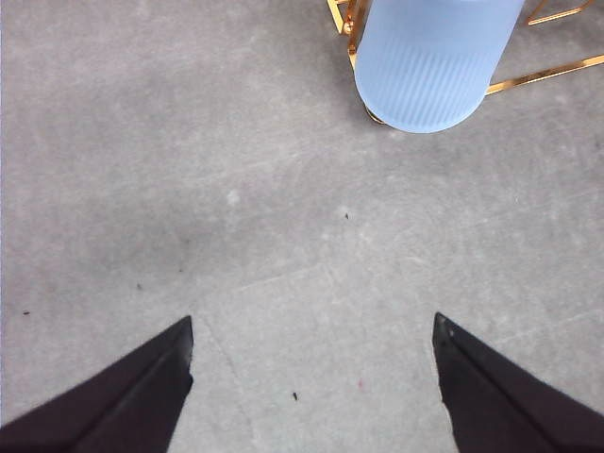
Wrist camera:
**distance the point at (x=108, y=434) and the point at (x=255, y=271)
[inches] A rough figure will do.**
8

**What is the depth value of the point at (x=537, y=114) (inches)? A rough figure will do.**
13

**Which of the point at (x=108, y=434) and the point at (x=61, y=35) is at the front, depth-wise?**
point at (x=108, y=434)

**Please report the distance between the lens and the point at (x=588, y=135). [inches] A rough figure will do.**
13

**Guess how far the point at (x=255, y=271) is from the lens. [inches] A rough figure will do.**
11

